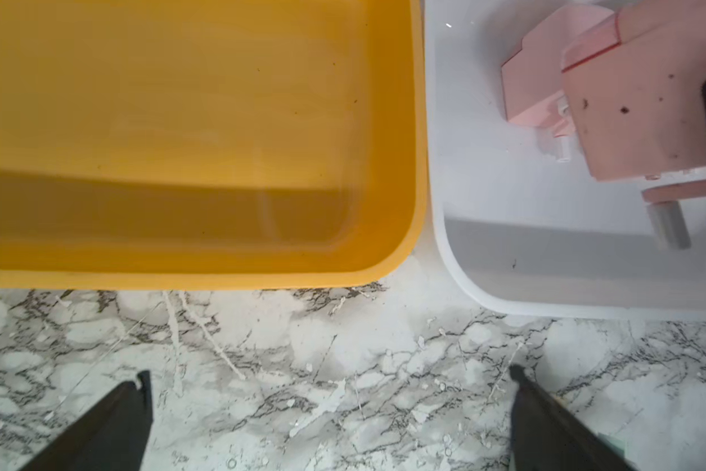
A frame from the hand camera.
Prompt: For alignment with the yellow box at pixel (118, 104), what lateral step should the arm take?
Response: 137 mm left

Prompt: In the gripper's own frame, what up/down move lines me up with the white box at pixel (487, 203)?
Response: 63 mm down

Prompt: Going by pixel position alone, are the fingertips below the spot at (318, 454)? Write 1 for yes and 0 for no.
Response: 0

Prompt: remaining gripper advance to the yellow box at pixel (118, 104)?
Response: 190 mm

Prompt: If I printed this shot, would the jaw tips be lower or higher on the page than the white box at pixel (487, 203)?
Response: lower

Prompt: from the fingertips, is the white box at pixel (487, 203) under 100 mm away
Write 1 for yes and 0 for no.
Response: 0

